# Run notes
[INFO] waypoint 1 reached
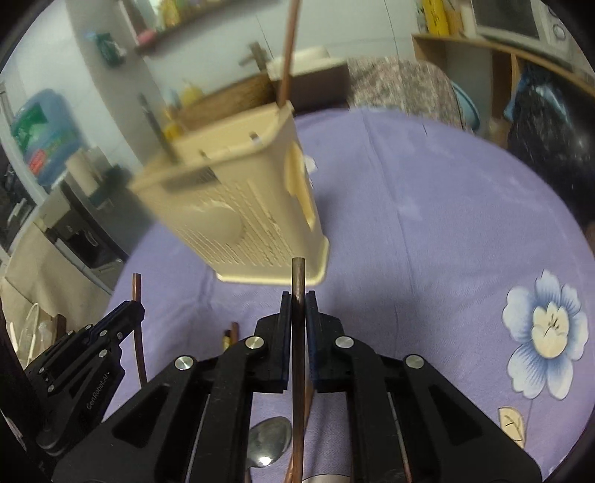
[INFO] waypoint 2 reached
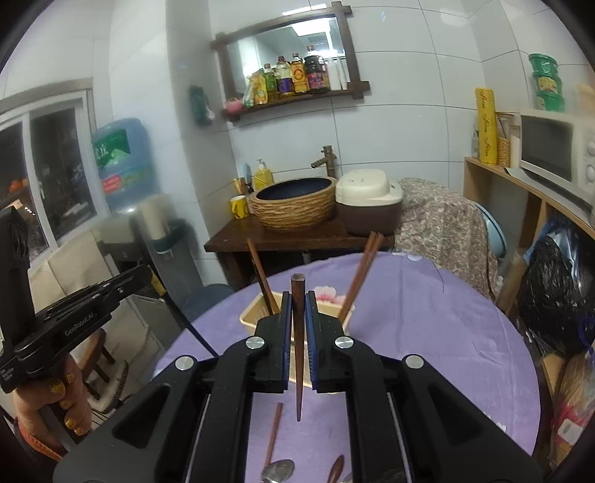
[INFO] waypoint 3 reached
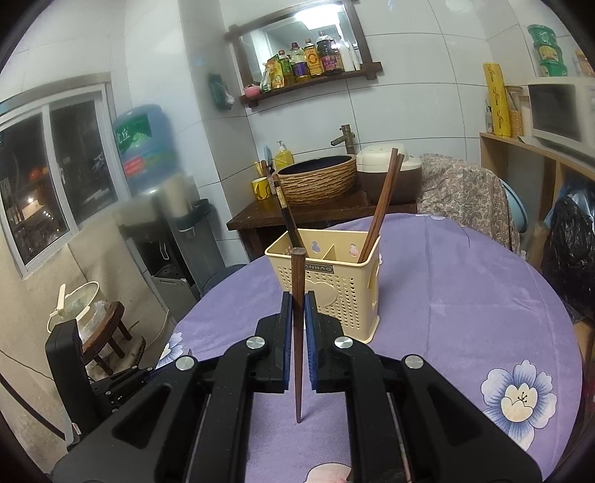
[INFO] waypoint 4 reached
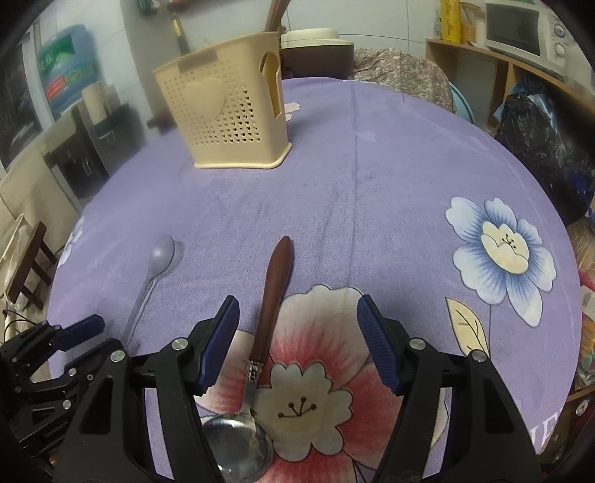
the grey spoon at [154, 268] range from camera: 18.0 centimeters
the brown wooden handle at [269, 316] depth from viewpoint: 13.7 centimeters
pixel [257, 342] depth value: 12.9 centimeters
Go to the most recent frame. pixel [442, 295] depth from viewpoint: 13.2 centimeters
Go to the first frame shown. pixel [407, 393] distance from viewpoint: 5.2 centimeters
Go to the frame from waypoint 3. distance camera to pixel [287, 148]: 120.3 centimeters
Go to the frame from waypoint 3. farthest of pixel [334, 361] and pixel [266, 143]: pixel [266, 143]
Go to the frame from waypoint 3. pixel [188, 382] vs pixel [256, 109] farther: pixel [256, 109]
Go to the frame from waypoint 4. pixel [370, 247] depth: 16.7 centimeters
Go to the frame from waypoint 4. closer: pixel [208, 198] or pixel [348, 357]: pixel [348, 357]
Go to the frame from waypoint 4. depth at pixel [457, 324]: 11.7 centimeters
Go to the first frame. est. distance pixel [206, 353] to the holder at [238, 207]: 16.0 centimeters
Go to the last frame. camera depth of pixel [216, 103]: 19.7 centimeters
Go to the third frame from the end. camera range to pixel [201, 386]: 6.1 centimeters
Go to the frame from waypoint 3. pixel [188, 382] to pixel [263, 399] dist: 27.0 centimeters
